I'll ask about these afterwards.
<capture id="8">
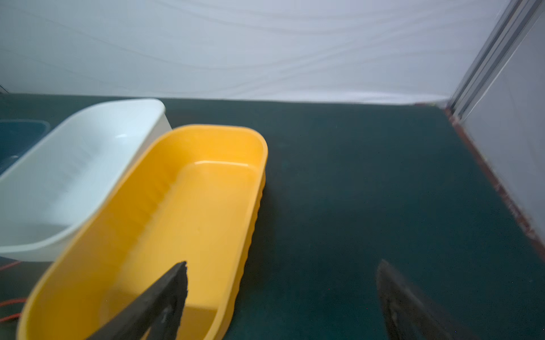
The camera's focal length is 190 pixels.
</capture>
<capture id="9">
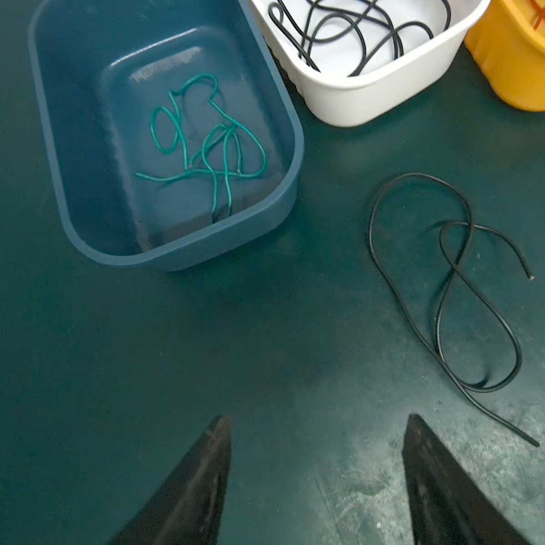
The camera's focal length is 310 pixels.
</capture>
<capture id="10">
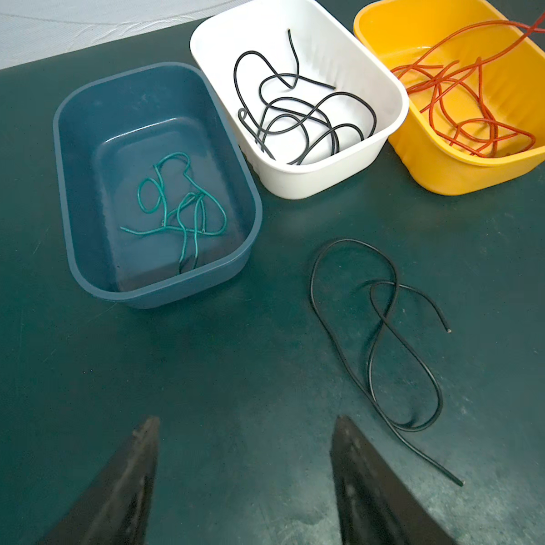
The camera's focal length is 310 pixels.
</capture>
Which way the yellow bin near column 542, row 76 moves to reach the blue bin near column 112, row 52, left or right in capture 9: left.
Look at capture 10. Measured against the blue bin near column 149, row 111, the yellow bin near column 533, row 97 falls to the right in the image.
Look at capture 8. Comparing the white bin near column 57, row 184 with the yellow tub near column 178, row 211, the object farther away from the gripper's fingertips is the white bin.
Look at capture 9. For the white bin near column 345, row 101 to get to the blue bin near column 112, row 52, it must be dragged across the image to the left.
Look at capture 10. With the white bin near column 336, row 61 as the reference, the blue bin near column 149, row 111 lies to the left in the picture.
